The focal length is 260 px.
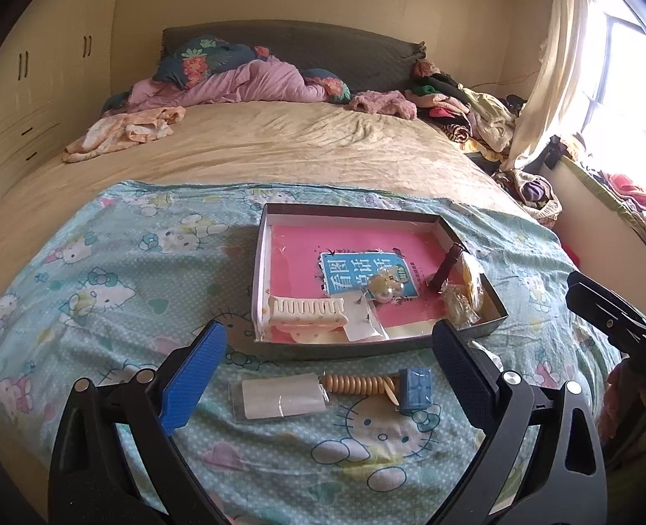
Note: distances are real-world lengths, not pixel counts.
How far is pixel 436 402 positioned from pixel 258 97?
4.925ft

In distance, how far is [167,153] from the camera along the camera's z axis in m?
0.575

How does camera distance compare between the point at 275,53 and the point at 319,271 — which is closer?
the point at 319,271

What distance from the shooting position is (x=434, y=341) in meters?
0.107

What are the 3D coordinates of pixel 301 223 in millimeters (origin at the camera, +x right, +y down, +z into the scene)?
(-34, -60, 392)

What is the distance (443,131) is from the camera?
141.5cm

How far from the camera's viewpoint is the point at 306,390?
21.0cm

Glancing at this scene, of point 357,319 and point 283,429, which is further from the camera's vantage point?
point 357,319

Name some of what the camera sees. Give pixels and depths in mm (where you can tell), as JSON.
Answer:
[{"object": "clear packet", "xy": [282, 395]}, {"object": "shallow grey tray", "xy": [361, 350], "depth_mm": 231}, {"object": "blue block", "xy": [416, 390], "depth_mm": 213}, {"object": "pearl ornament", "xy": [384, 283], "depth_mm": 298}, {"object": "beige coiled hair tie", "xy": [361, 384]}, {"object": "dark red watch", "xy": [446, 264], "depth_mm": 295}]

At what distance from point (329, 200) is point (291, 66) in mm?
1264

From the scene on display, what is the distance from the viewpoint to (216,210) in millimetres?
397

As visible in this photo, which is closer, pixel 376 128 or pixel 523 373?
pixel 523 373

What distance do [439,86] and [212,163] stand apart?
1722 millimetres

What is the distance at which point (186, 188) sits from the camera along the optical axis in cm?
43.8

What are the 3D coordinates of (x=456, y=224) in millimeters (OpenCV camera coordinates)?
(276, -76, 478)

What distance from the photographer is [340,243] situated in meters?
0.380

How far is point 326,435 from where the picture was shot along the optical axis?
0.626 feet

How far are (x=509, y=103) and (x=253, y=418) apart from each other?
2.493 metres
